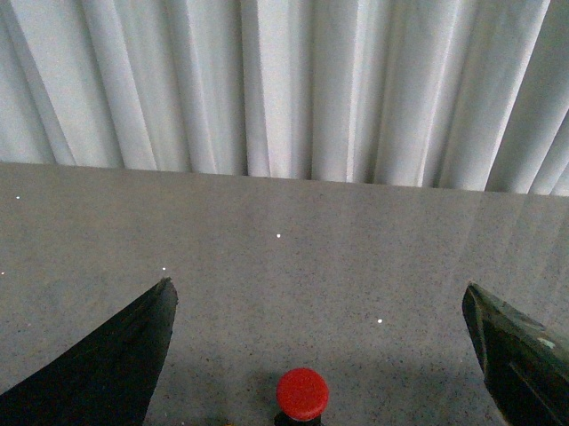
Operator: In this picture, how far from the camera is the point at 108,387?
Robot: 7.0 centimeters
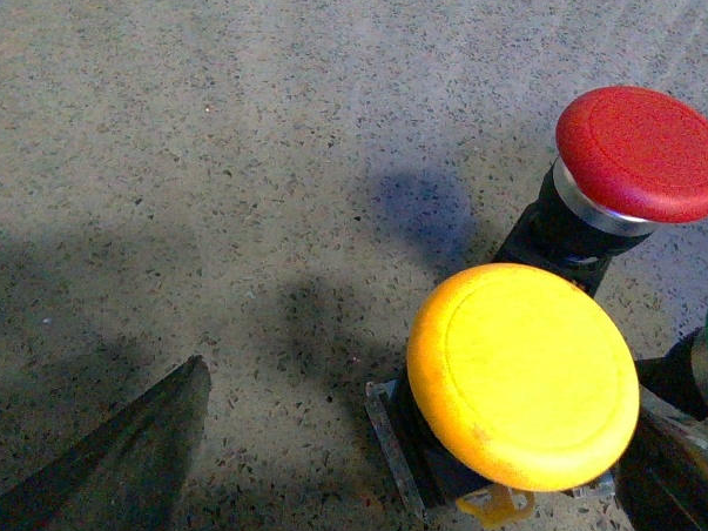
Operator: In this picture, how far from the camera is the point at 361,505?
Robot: 12.4 centimeters
